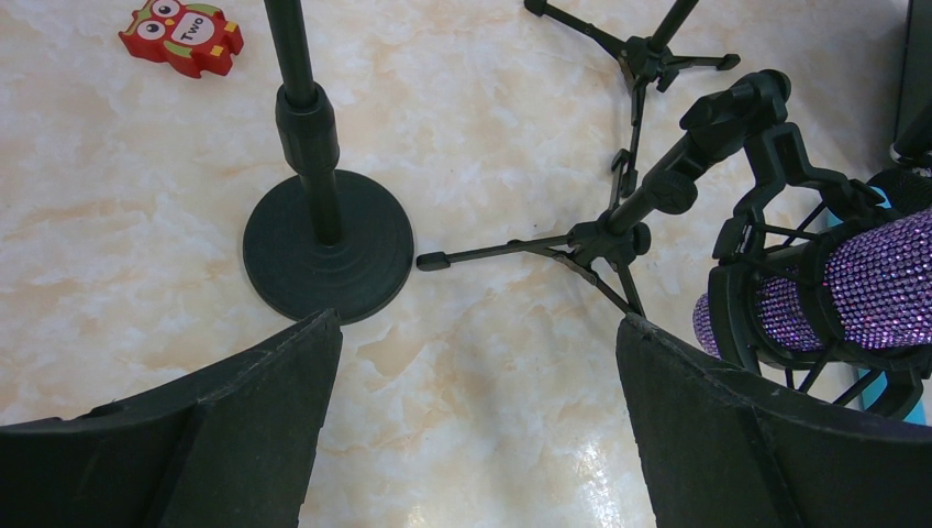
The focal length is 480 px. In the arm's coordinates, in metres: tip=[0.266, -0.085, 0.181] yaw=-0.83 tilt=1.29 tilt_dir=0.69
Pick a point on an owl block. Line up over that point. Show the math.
Owl block: pixel (179, 33)
Going straight down, the gripper lands at: (427, 400)
Gap right in the image ≈ -0.192 m
Gap up in the image ≈ 0.249 m
Image right, in the arm's axes = (cos(yaw), sin(yaw)) = (cos(-0.83), sin(-0.83)) = (0.675, -0.738)
Image up, in the arm's axes = (-sin(yaw), cos(yaw)) = (0.738, 0.675)
Move = gap right * image right + gap up * image up = -0.192 * (0.675, -0.738) + 0.249 * (0.738, 0.675) = (0.054, 0.310) m
New position = tip + move = (0.266, -0.085) + (0.054, 0.310) = (0.320, 0.225) m
Distance to move = sqrt(0.054^2 + 0.310^2) = 0.315 m
Lined up before moving (within 0.02 m)? 0.315 >= 0.02, so no
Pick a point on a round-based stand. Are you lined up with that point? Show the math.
Round-based stand: pixel (309, 277)
Going straight down, the gripper lands at: (427, 400)
Gap right in the image ≈ -0.079 m
Gap up in the image ≈ 0.071 m
Image right, in the arm's axes = (cos(yaw), sin(yaw)) = (cos(-0.83), sin(-0.83)) = (0.675, -0.738)
Image up, in the arm's axes = (-sin(yaw), cos(yaw)) = (0.738, 0.675)
Move = gap right * image right + gap up * image up = -0.079 * (0.675, -0.738) + 0.071 * (0.738, 0.675) = (-0.001, 0.106) m
New position = tip + move = (0.266, -0.085) + (-0.001, 0.106) = (0.265, 0.021) m
Distance to move = sqrt((-0.001)^2 + 0.106^2) = 0.106 m
Lined up (within 0.02 m)? 0.106 >= 0.02, so no
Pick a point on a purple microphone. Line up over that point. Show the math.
Purple microphone: pixel (878, 268)
Going straight down, the gripper lands at: (427, 400)
Gap right in the image ≈ 0.125 m
Gap up in the image ≈ 0.016 m
Image right, in the arm's axes = (cos(yaw), sin(yaw)) = (cos(-0.83), sin(-0.83)) = (0.675, -0.738)
Image up, in the arm's axes = (-sin(yaw), cos(yaw)) = (0.738, 0.675)
Move = gap right * image right + gap up * image up = 0.125 * (0.675, -0.738) + 0.016 * (0.738, 0.675) = (0.096, -0.081) m
New position = tip + move = (0.266, -0.085) + (0.096, -0.081) = (0.362, -0.166) m
Distance to move = sqrt(0.096^2 + (-0.081)^2) = 0.126 m
Lined up before moving (within 0.02 m)? 0.126 >= 0.02, so no
